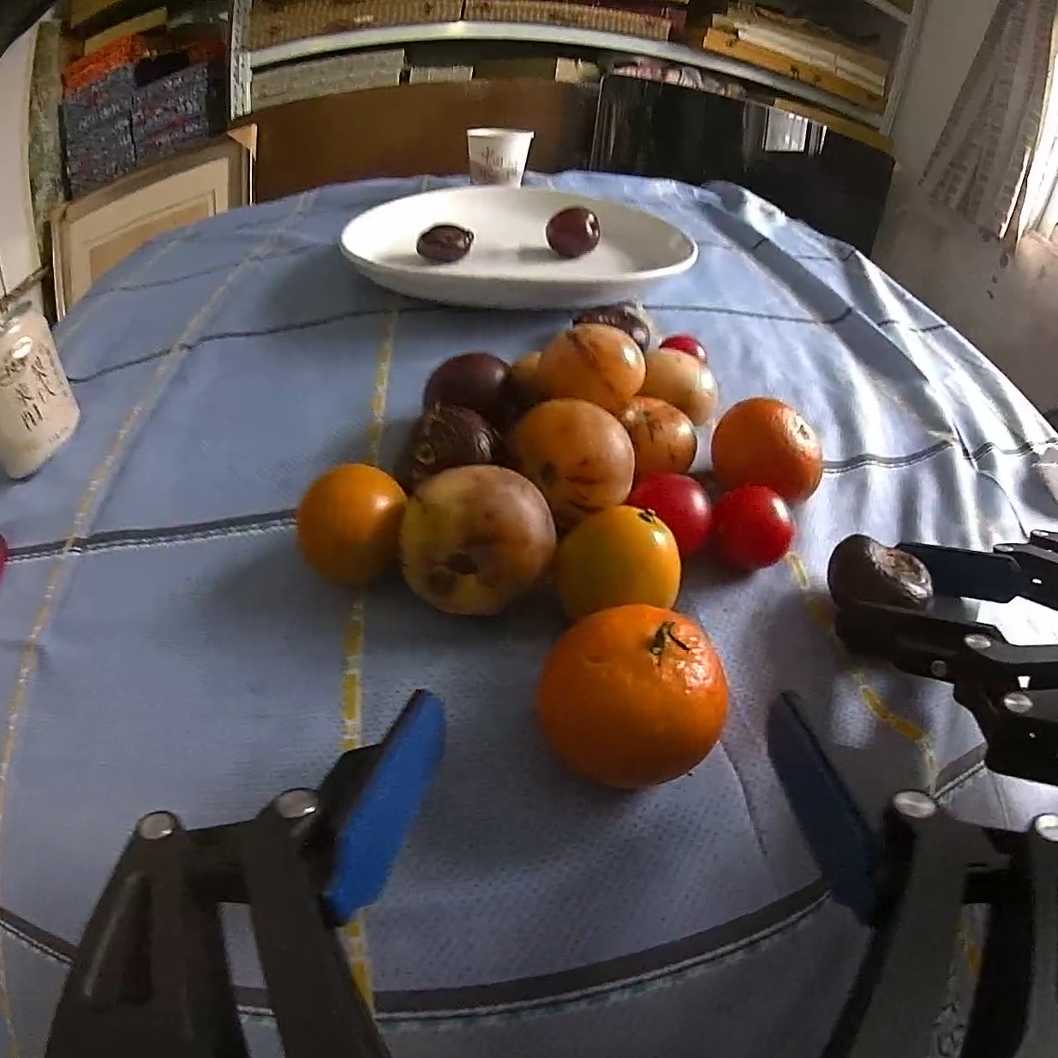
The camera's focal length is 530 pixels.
What's the grasp width for the orange located at (633, 697)?
44 millimeters
In this image, which is closer: the orange located at (633, 697) or the paper cup located at (499, 152)?
the orange
Distance between the orange located at (633, 697) and the paper cup located at (499, 152) please
562 millimeters
